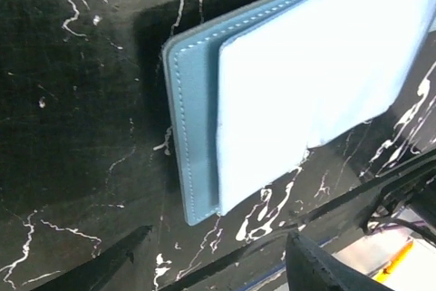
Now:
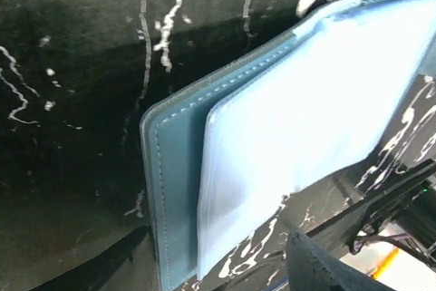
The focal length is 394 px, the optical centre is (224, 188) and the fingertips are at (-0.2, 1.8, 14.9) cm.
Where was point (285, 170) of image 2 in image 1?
[304, 120]
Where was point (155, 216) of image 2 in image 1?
[178, 143]
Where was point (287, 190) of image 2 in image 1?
[312, 143]
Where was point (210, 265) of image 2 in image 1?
[231, 205]
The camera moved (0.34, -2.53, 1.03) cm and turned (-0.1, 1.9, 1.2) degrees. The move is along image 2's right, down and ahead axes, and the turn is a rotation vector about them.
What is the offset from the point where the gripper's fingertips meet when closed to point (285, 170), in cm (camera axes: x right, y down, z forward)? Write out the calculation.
In image 1: (304, 120)
Lens distortion: small
Without the rotation = (304, 120) rotated by (0.1, -1.9, -1.2) degrees = (289, 118)
Parallax in y = 118 - 170 = -52 px
Pixels from centre = 118 - 188 = -70 px
Depth = (focal length · move down - pixels from centre · move ahead) / parallax = (394 · (-2.53) - (-70) · 1.03) / (-52) = (-996.82 - (-72.1)) / (-52) = -924.72 / (-52) = 17.8 cm
Right of the camera = (x - centre x) · depth / focal length = (285 - 224) · 17.8 / 394 = 2.8 cm
Down from the camera = (y - centre y) · depth / focal length = (170 - 188) · 17.8 / 394 = -0.8 cm
From the fingertips = (right, down, depth) - fingertips = (2.8, -0.8, 17.8) - (-0.2, 1.8, 14.9) = (3.0, -2.6, 2.9) cm
Between the fingers? no
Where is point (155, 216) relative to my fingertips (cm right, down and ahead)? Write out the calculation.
In image 1: (178, 143)
Lens distortion: small
Without the rotation = (178, 143) rotated by (0.1, -1.9, -1.2) degrees = (164, 143)
Parallax in y = 143 - 216 = -73 px
Pixels from centre = 143 - 188 = -45 px
Depth = (focal length · move down - pixels from centre · move ahead) / parallax = (394 · (-2.53) - (-45) · 1.03) / (-73) = (-996.82 - (-46.35)) / (-73) = -950.47 / (-73) = 13.0 cm
Right of the camera = (x - centre x) · depth / focal length = (155 - 224) · 13.0 / 394 = -2.3 cm
Down from the camera = (y - centre y) · depth / focal length = (216 - 188) · 13.0 / 394 = 0.9 cm
From the fingertips = (right, down, depth) - fingertips = (-2.3, 0.9, 13.0) - (-0.2, 1.8, 14.9) = (-2.1, -0.9, -1.9) cm
Between the fingers? no
